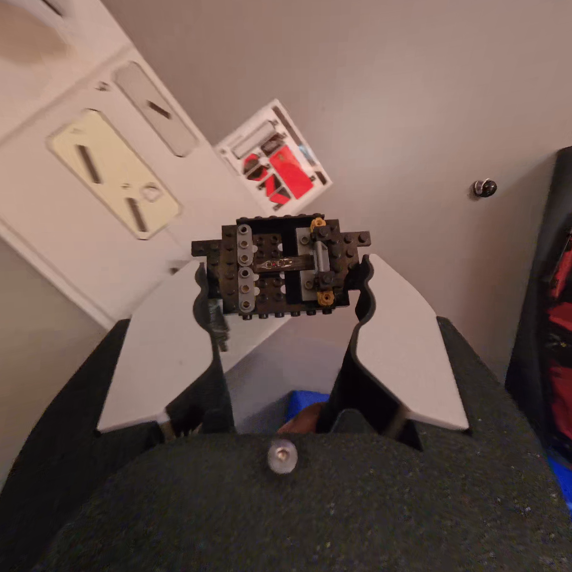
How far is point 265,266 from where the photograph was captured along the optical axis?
0.439ft

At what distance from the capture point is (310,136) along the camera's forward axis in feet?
0.573

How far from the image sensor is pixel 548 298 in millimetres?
219

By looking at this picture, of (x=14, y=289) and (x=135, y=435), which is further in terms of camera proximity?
(x=14, y=289)

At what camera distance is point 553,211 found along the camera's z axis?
21.3 cm

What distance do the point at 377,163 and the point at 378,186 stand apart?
1.6 centimetres

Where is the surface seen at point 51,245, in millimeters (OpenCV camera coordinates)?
(-142, -26, 157)

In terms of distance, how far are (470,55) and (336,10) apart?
4.17 inches

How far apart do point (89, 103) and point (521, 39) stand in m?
0.306

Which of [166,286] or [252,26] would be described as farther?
[252,26]

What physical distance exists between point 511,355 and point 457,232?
0.142 metres

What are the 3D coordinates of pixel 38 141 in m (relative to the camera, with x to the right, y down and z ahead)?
(-0.140, -0.083, 0.145)

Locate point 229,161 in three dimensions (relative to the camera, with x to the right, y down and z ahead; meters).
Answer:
(-0.037, -0.083, 0.168)

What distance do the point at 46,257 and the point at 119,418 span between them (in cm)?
15.3

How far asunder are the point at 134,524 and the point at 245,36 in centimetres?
22.3

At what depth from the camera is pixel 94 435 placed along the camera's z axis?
0.192ft

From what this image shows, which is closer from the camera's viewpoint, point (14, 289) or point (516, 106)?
point (14, 289)

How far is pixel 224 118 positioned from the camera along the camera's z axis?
0.162 metres

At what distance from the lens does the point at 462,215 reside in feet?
0.691

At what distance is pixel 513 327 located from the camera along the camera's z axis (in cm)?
24.6

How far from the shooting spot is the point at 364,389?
6.9 centimetres

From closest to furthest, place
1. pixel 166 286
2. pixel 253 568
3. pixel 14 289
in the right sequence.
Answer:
pixel 253 568 → pixel 166 286 → pixel 14 289

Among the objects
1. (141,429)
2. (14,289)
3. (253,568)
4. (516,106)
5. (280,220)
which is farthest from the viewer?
(516,106)
